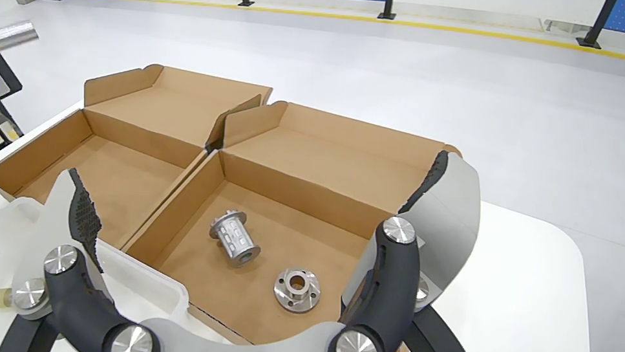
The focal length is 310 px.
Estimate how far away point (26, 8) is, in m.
3.619
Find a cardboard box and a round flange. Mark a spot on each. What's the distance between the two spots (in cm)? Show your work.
Cardboard box: at (145, 127), depth ≈ 56.6 cm
Round flange: at (297, 285), depth ≈ 39.6 cm
Difference in the image plane ≈ 33.5 cm
Depth difference = 56.6 - 39.6 = 17.0 cm
Straight-line distance = sqrt(difference in the image plane^2 + depth difference^2) = sqrt(33.5^2 + 17.0^2) = 37.6 cm
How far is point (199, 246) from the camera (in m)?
0.446
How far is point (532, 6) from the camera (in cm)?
243.4
